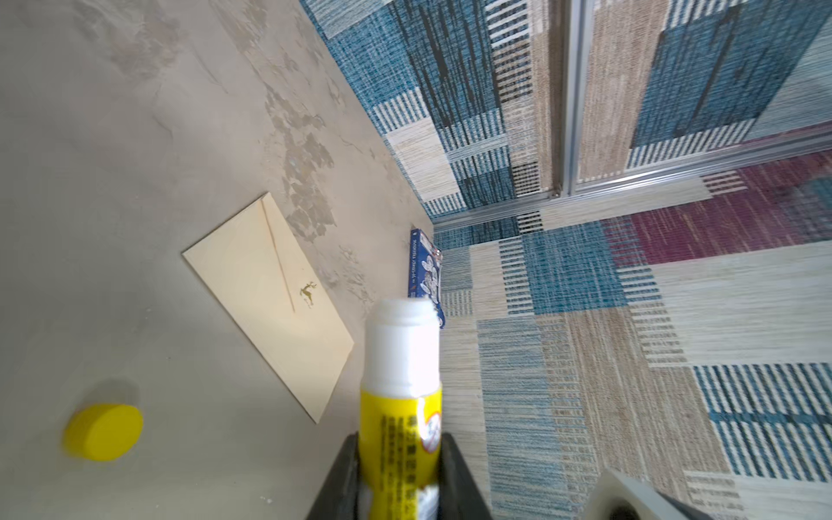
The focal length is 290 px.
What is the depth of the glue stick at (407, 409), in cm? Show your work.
Physical size ≈ 2.3 cm
Opposite edges: (360, 408), (441, 410)
Apparent size = √((441 − 360)² + (410 − 408)²) = 81 px
Distance from the camera = focal length × physical size / apparent size = 290 × 2.3 / 81 = 8.2 cm
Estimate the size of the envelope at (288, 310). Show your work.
Physical size ≈ 21.5 cm
Opposite edges: (225, 222), (337, 378)
Apparent size = √((337 − 225)² + (378 − 222)²) = 192 px
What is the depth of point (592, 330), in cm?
64.8
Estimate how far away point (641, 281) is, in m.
0.646
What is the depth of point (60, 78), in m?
0.178
